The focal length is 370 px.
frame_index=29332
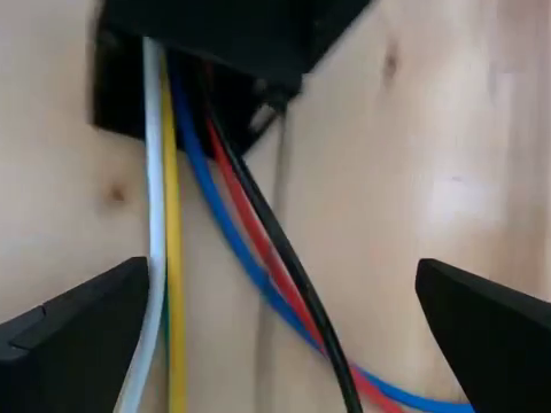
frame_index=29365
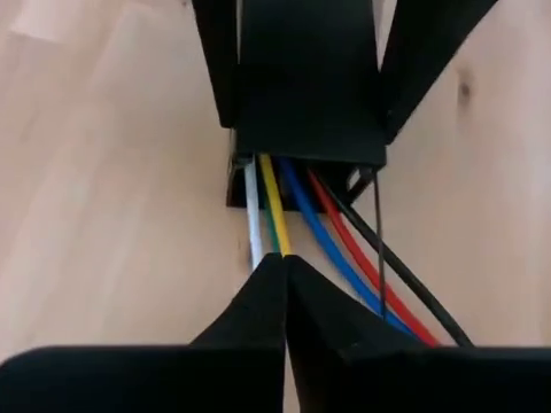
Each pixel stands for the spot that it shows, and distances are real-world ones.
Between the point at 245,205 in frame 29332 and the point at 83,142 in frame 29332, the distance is 0.056 m.
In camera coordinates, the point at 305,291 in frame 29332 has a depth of 0.128 m.
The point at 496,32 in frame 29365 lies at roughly 0.218 m from the camera.
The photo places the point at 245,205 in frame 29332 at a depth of 0.130 m.
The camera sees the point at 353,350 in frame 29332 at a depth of 0.138 m.
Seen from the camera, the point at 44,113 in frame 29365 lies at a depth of 0.158 m.
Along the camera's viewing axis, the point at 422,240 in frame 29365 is 0.170 m out.
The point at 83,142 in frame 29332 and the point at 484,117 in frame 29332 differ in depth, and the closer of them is the point at 83,142 in frame 29332.
